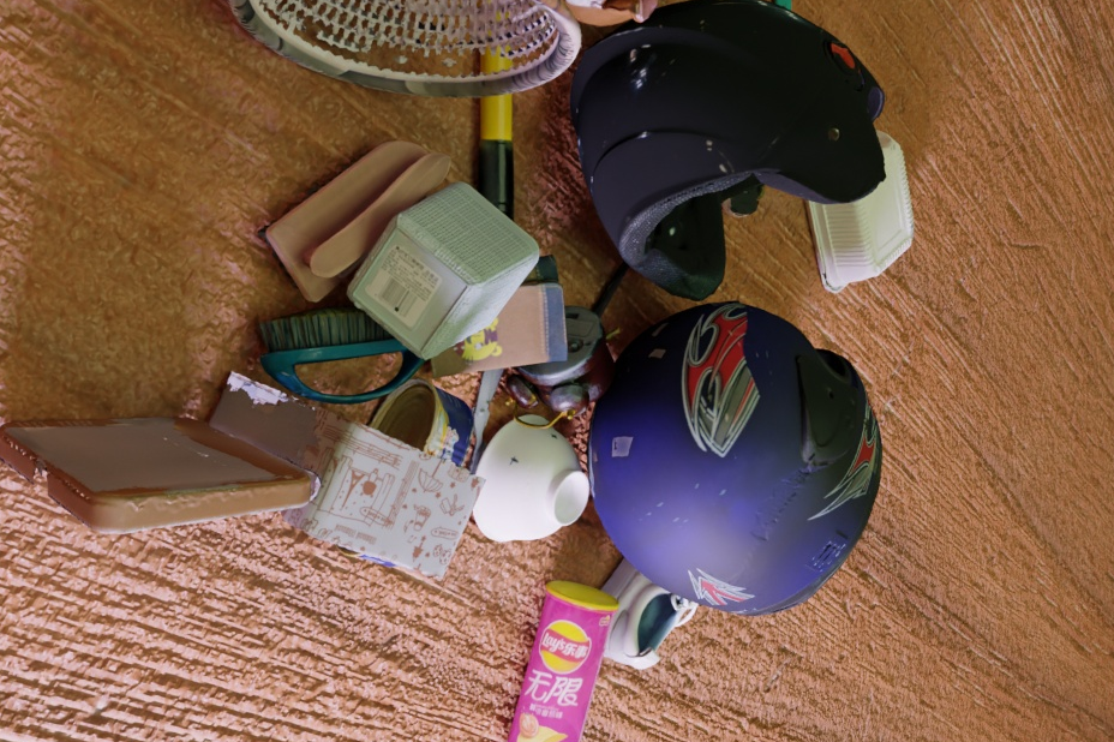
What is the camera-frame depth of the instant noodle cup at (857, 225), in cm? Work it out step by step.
Opposite edges: (878, 131), (878, 276)
Actual span across the line of sight ≈ 16.4 cm
Span in pixels = 276 − 131 = 145 px
Focal length ≈ 1100 px
Depth = focal length × actual span ÷ span in pixels = 1100 × 16.4 ÷ 145 = 124.4 cm
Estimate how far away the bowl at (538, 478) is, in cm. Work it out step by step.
Opposite edges: (531, 414), (531, 540)
Actual span across the line of sight ≈ 11.2 cm
Span in pixels = 540 − 414 = 126 px
Depth = focal length × actual span ÷ span in pixels = 1100 × 11.2 ÷ 126 = 97.8 cm
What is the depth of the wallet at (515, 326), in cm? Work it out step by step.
Opposite edges: (431, 359), (565, 359)
Actual span across the line of sight ≈ 10.9 cm
Span in pixels = 565 − 431 = 134 px
Depth = focal length × actual span ÷ span in pixels = 1100 × 10.9 ÷ 134 = 89.5 cm
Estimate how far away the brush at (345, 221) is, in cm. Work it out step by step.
Opposite edges: (288, 274), (447, 156)
Actual span across the line of sight ≈ 14.4 cm
Span in pixels = √((447 − 288)² + (274 − 156)²) = 198 px
Depth = focal length × actual span ÷ span in pixels = 1100 × 14.4 ÷ 198 = 80.0 cm
